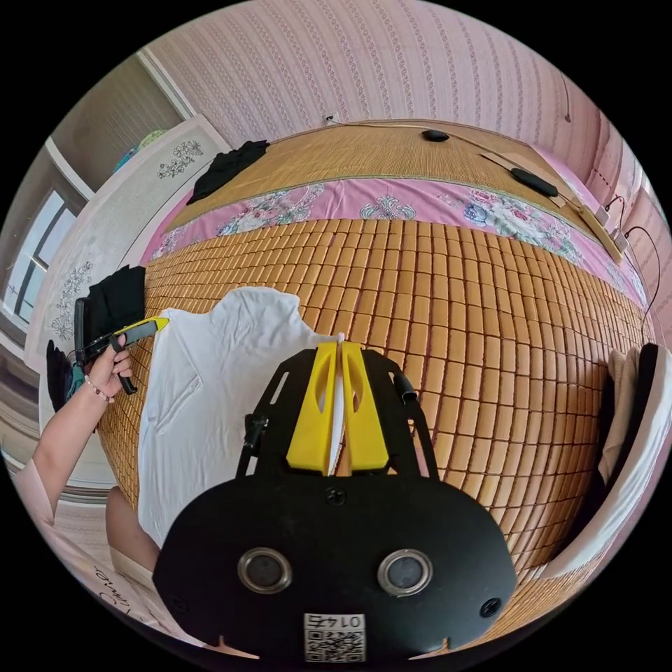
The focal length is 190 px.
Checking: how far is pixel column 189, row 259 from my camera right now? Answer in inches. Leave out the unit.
18.4
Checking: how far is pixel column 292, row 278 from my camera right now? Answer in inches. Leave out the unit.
12.1
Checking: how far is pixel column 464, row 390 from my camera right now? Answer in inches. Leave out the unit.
7.4
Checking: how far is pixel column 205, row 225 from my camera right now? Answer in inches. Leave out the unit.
21.3
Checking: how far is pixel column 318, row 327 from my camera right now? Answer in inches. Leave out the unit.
10.4
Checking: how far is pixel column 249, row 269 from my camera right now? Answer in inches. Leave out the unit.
13.8
